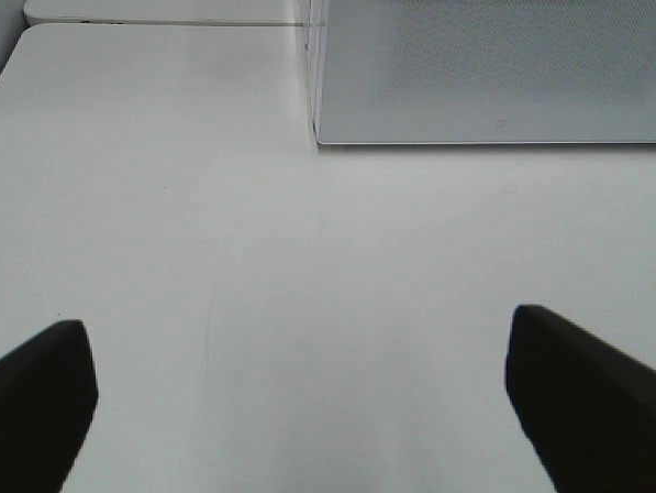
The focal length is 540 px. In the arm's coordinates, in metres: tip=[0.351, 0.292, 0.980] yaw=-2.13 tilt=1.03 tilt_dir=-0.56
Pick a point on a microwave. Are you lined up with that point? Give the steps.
Microwave: pixel (480, 72)
Spot straight below the gripper: below the image
Error right in the image ≈ 0.160 m
Error up in the image ≈ 0.359 m
Image right, in the arm's axes = (cos(yaw), sin(yaw)) = (cos(-2.13), sin(-2.13)) = (-0.531, -0.848)
Image up, in the arm's axes = (-sin(yaw), cos(yaw)) = (0.848, -0.531)
Move = error right × image right + error up × image up = 0.160 × (-0.531, -0.848) + 0.359 × (0.848, -0.531) = (0.219, -0.326) m
Target = tip + move = (0.351, 0.292) + (0.219, -0.326) = (0.570, -0.034) m
Distance to move = √(0.219² + (-0.326)²) = 0.393 m
Lined up (within 0.02 m)? 0.393 ≥ 0.02, so no
